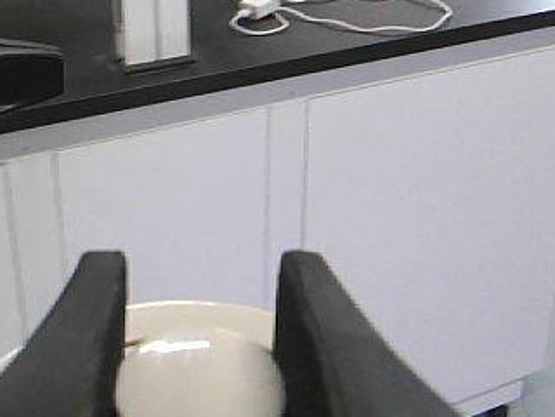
Question: I'm wondering how far pixel (420, 160) is from the knob near (198, 402).
(A) 425 cm (B) 115 cm (C) 221 cm
Answer: B

Question: Which sits closer to the camera, the knob near (198, 402) or pixel (496, 185), in this frame?
(A) pixel (496, 185) (B) the knob near (198, 402)
Answer: B

Question: Please identify which of pixel (552, 119) and pixel (174, 211) is nearest the camera.
(A) pixel (552, 119) (B) pixel (174, 211)
Answer: B

Question: More than 300 cm between the camera and pixel (529, 167)?
(A) No (B) Yes
Answer: A

